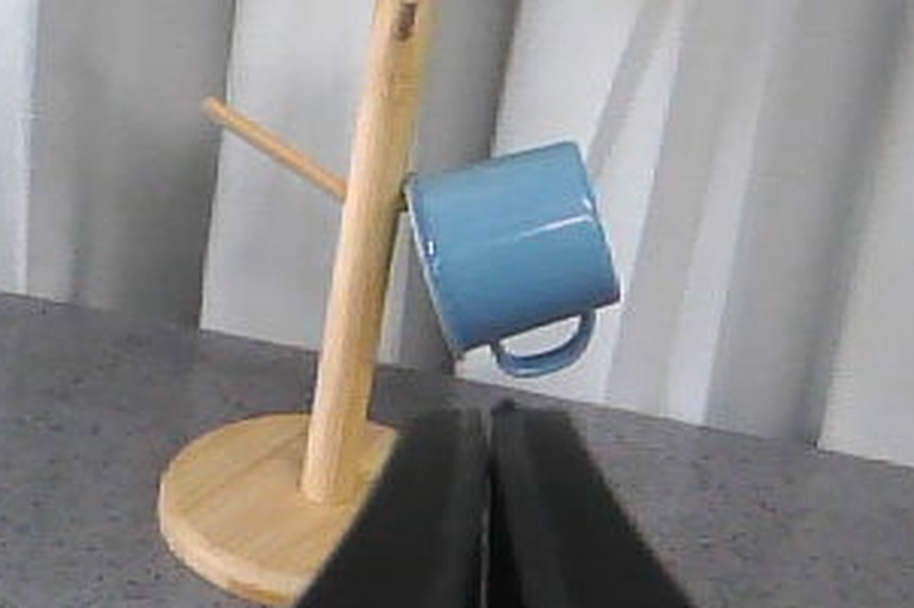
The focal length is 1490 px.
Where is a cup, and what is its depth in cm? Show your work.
Position in the image: (512, 252)
Edge pixels: (430, 289), (602, 241)
Apparent size = √((602 − 430)² + (289 − 241)²) = 179 px
Real size ≈ 6.6 cm
Depth = focal length × real size ÷ apparent size = 1490 × 6.6 ÷ 179 = 54.9 cm
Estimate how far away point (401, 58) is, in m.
0.54
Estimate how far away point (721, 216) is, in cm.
71.4
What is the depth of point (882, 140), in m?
0.69
